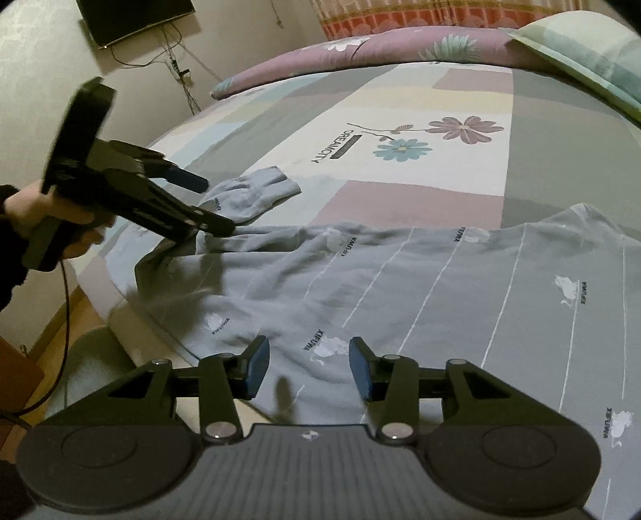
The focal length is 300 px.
How far from the camera would you say the surface at <410, 281> is in cm? No need to be exact.
Approx. 20 cm

What depth does the camera see the surface at <230, 39> at in cm? No need to be exact.
Approx. 165 cm

Guess how far the surface at <426, 83> is from the lens. [cm] No need to be exact.
Approx. 51 cm

Given the surface at <400, 202> and the surface at <332, 505>, return the one farther from the camera.
The surface at <400, 202>

